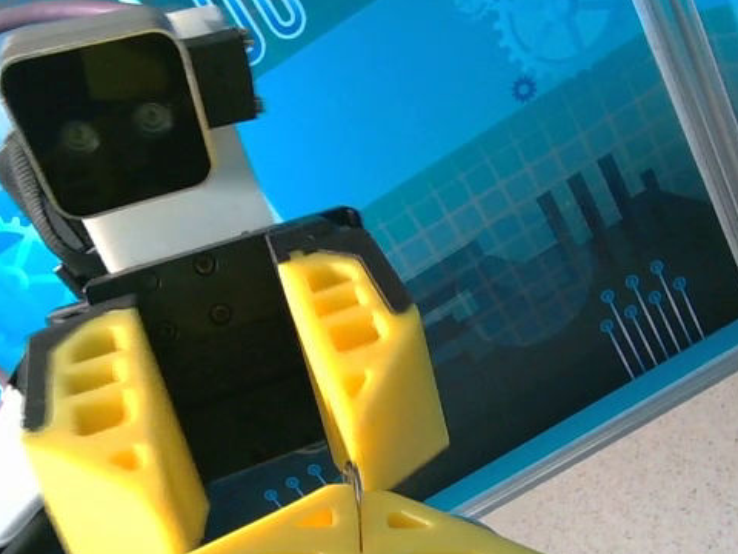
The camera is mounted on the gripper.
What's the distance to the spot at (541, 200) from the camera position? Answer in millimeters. 759mm
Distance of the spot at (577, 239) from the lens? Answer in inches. 30.7in
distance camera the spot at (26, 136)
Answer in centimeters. 14.5cm
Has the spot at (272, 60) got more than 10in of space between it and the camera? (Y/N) Y
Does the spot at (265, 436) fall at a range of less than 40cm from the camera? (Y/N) Y
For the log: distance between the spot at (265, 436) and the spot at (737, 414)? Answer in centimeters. 70.0cm
